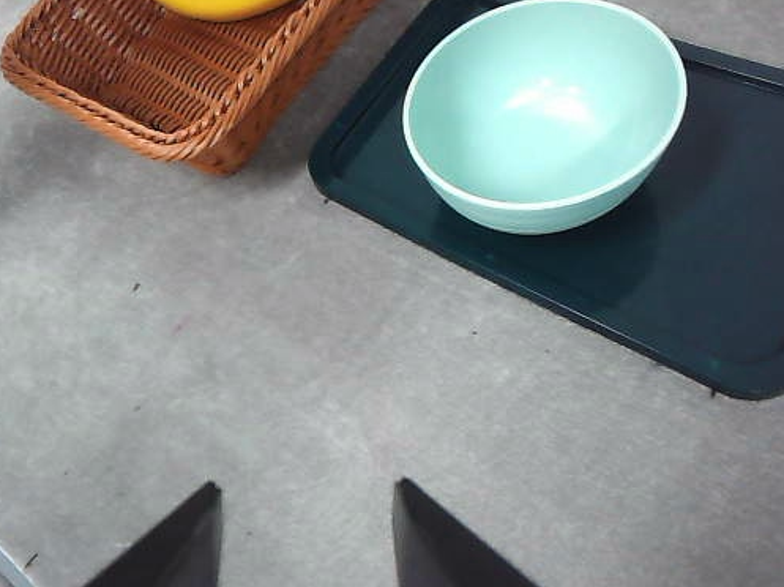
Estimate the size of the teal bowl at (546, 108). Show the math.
Actual size ≈ 12.1 cm
Edge pixels: (432, 187), (663, 33)
Size in pixels = sqrt((663 - 432)^2 + (187 - 33)^2) = 278 px
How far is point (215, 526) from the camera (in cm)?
11.1
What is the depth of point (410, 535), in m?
0.103
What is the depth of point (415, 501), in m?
0.111
